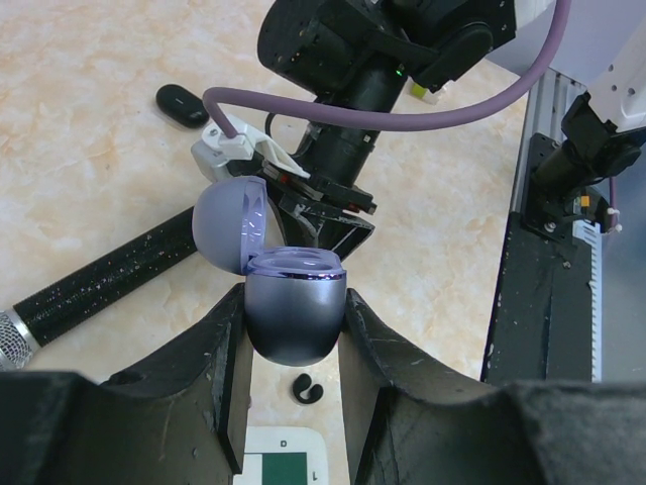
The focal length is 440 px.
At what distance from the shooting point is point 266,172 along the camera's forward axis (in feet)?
1.137

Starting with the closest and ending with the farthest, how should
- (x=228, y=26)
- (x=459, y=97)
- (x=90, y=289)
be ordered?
(x=90, y=289) → (x=228, y=26) → (x=459, y=97)

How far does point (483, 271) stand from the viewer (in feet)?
1.711

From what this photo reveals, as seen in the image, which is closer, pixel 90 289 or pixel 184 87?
pixel 90 289

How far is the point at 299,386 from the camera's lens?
1.239 feet

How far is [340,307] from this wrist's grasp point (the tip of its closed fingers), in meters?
0.037

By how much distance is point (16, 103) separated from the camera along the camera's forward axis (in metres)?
0.444

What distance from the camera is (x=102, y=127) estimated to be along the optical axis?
46.1cm

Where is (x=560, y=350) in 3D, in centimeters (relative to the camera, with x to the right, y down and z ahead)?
(25.7, 11.7, 48.9)

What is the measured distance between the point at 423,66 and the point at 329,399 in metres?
0.281

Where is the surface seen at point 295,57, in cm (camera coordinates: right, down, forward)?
(-1.8, -12.1, 28.2)

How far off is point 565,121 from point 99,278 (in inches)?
21.55

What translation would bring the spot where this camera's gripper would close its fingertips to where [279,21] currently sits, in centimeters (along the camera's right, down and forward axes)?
(-2.0, -16.9, 14.5)

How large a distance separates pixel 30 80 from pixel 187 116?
0.180 metres

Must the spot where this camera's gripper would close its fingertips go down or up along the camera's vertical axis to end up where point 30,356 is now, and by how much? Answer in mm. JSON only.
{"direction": "down", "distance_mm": 65}

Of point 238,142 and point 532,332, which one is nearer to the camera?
point 238,142

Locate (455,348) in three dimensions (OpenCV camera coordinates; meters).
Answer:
(0.135, 0.108, 0.456)

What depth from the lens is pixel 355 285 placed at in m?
0.458

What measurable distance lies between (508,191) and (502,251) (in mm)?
104

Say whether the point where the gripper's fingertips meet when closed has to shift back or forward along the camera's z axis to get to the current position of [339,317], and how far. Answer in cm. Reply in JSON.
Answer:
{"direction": "back", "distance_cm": 3.4}

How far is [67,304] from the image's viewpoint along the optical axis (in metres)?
0.325

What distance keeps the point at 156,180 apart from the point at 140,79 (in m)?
0.156

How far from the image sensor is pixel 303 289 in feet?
0.347

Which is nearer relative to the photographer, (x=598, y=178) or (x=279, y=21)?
(x=279, y=21)

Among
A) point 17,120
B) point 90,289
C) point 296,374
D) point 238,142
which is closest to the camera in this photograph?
point 238,142

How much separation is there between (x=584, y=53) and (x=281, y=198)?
2.376 feet

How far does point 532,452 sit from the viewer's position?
3.2cm
